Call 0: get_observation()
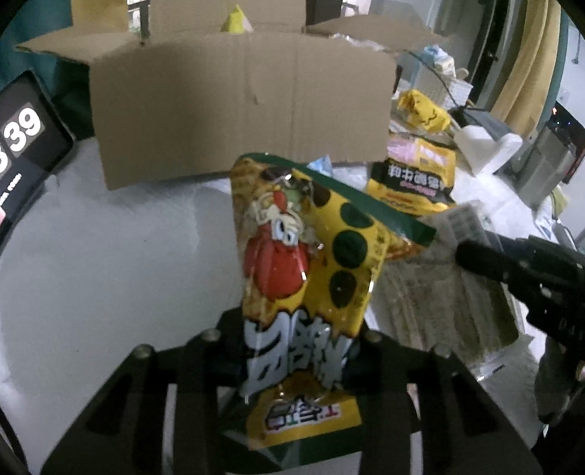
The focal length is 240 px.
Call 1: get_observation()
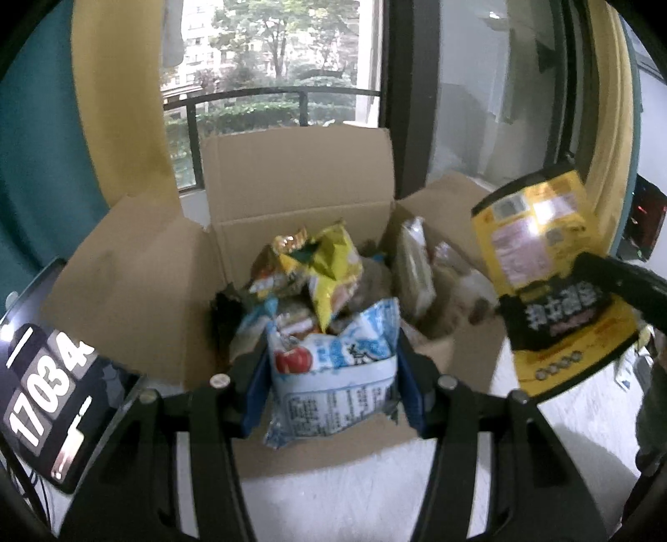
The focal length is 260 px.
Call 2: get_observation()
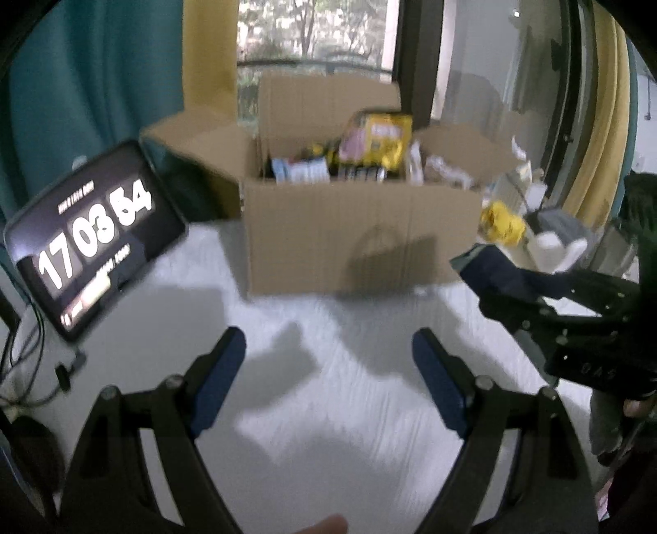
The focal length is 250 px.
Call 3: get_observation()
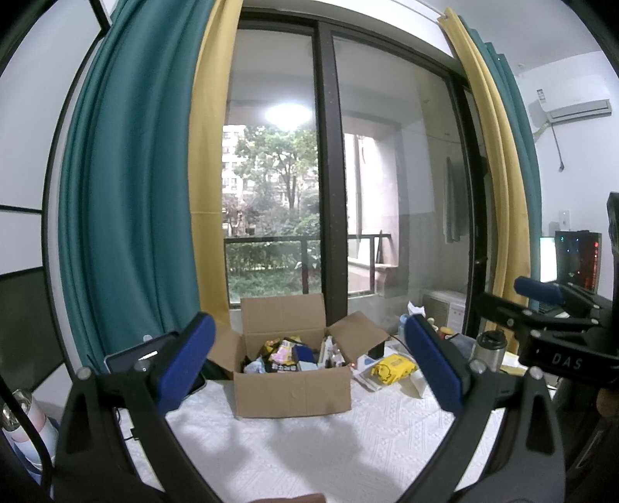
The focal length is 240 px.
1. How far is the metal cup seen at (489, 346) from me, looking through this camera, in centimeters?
39.6
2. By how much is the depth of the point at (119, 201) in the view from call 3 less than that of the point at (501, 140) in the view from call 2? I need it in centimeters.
12.6
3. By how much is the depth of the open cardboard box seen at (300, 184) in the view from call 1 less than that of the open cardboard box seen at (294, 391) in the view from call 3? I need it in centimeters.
13.4
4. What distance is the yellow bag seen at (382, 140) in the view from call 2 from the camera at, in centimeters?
28.5
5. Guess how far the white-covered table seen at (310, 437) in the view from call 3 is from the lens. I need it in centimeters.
38.7
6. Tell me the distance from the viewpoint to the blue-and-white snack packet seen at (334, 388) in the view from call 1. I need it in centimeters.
8.9
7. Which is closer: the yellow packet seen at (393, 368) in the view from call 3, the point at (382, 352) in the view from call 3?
yellow packet seen at (393, 368) in the view from call 3
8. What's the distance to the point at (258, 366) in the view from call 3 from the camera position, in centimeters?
49.2
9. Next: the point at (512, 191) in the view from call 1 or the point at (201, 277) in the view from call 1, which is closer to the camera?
point at (512, 191) in the view from call 1
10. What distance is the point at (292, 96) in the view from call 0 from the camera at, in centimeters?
15.5
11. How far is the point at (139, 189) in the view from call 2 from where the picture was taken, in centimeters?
26.8
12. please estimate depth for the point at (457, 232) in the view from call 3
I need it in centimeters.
101.5
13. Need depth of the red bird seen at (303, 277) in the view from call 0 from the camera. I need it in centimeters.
8.8
